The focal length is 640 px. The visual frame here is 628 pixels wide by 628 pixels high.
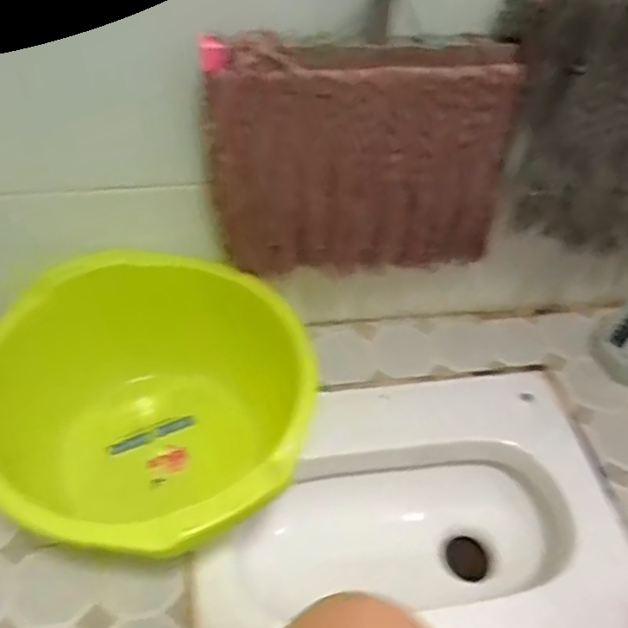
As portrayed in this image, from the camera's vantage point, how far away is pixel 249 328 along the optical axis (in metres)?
0.837

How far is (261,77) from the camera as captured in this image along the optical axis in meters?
0.642

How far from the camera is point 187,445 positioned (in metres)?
0.868

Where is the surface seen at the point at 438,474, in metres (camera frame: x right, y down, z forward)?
(0.188, 0.241, 0.965)

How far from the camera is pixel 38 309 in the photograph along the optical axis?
784 mm

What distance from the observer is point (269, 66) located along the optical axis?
0.643 meters

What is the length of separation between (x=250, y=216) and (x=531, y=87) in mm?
356

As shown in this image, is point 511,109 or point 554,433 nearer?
point 511,109

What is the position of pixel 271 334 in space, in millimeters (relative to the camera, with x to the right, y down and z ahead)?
(-56, 26, 832)

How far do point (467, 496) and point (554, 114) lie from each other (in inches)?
21.83

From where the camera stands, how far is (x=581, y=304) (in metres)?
1.087

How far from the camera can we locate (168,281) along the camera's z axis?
82.1cm

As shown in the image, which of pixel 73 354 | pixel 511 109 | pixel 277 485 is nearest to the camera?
pixel 277 485

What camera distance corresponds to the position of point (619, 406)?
0.960 m

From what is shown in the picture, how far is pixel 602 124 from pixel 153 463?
2.315 ft

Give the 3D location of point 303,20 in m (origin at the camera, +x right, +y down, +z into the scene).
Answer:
(-0.012, -0.314, 0.683)

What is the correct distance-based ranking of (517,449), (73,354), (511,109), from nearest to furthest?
(511,109) < (73,354) < (517,449)

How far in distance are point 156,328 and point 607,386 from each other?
67.4 cm

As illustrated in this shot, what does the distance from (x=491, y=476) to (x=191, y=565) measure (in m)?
0.463

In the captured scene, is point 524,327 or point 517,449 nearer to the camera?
point 517,449

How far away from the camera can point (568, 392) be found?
97.4 centimetres

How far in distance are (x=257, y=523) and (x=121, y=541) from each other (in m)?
0.274
